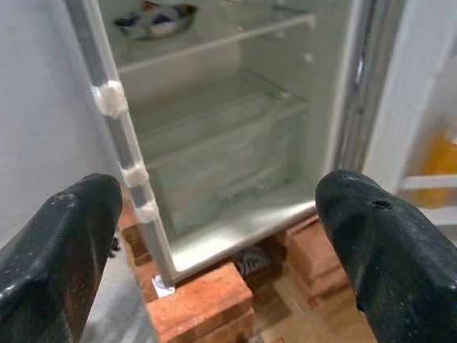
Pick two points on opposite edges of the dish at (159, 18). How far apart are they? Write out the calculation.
Actual size ≈ 14.1 cm
Edges: (113, 22), (193, 16)
Apparent size = √((193 − 113)² + (22 − 16)²) = 80 px
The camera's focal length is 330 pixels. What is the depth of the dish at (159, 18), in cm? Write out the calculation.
Distance from the camera = focal length × actual size ÷ apparent size = 330 × 14.1 ÷ 80 = 58.2 cm
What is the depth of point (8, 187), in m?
0.863
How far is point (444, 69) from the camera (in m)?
0.478
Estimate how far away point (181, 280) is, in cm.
71.0
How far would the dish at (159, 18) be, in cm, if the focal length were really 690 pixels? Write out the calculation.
Distance from the camera = focal length × actual size ÷ apparent size = 690 × 14.1 ÷ 80 = 121.6 cm
